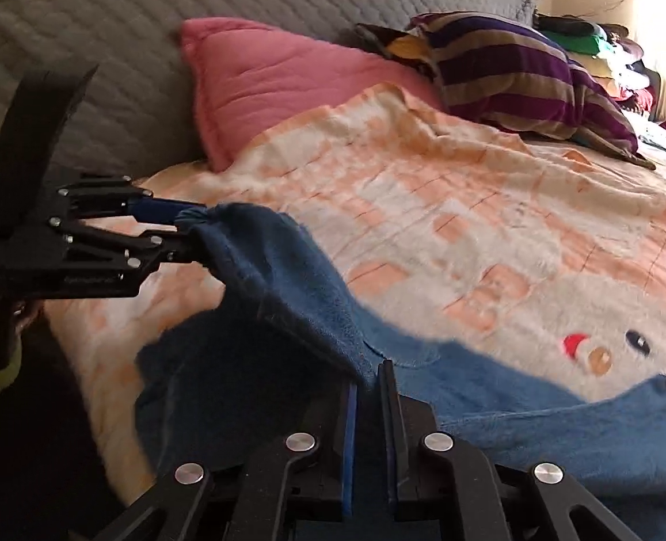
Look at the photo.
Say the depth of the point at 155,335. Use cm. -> It's 27.3cm away.
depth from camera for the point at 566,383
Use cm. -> Maybe 21.8cm.
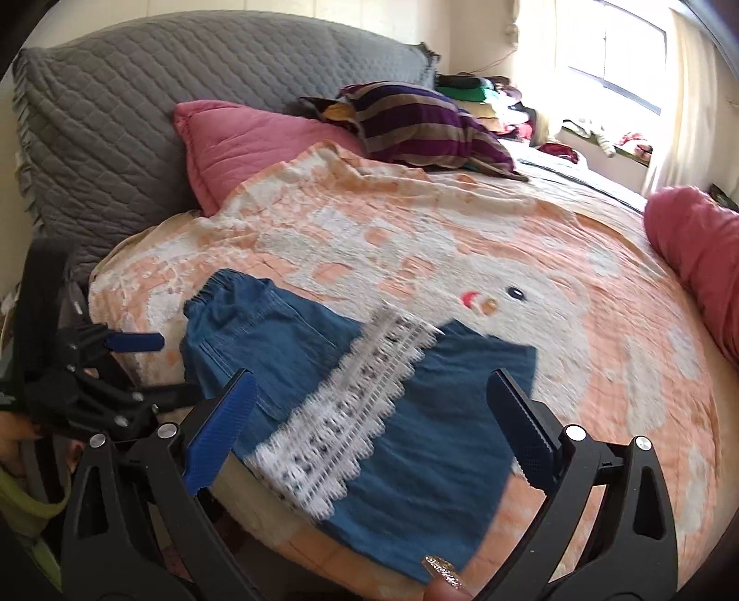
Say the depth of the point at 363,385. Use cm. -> It's 23.5cm away.
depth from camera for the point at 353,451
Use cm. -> Maybe 19.0cm.
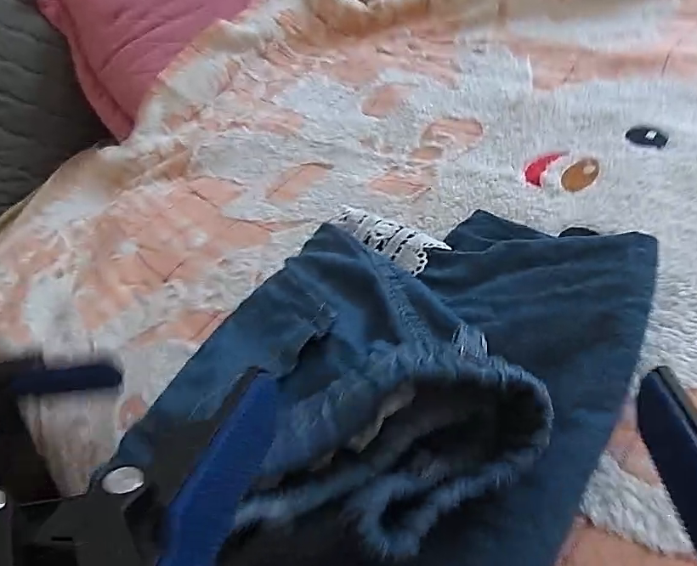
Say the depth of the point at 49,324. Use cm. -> It's 39.2cm away.
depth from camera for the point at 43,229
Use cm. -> Maybe 50.9cm.
